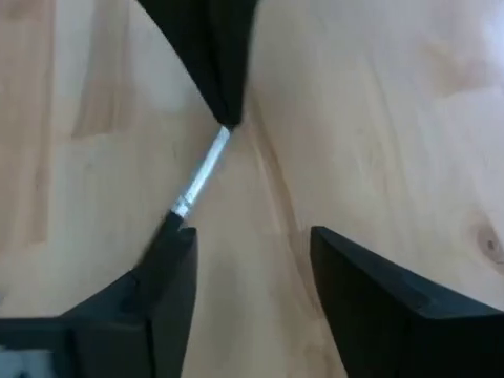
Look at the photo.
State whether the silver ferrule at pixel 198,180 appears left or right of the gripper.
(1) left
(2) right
1
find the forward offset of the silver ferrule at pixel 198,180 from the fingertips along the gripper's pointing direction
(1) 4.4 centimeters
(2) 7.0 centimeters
1
